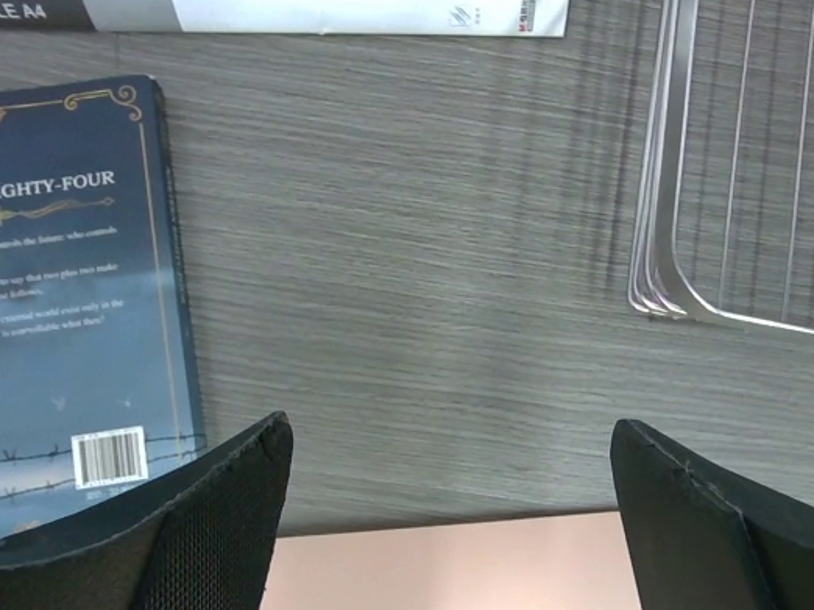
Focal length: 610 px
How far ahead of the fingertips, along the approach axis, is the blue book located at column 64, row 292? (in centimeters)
11.3

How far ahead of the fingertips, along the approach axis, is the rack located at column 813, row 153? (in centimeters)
18.8

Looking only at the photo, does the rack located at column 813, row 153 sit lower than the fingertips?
no

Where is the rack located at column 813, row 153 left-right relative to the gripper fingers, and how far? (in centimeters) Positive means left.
-17.5

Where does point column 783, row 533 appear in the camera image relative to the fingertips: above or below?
below

